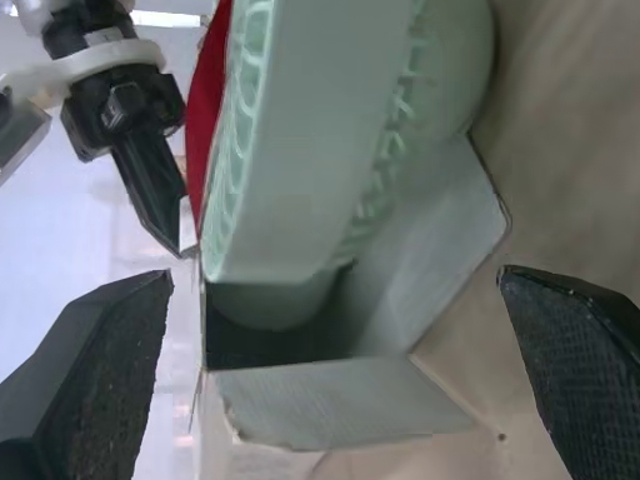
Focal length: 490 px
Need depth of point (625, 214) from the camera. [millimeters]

108

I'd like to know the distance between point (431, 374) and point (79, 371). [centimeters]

14.9

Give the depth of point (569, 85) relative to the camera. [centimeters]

12.5

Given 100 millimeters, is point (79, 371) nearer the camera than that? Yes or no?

yes

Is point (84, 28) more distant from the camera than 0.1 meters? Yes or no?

yes

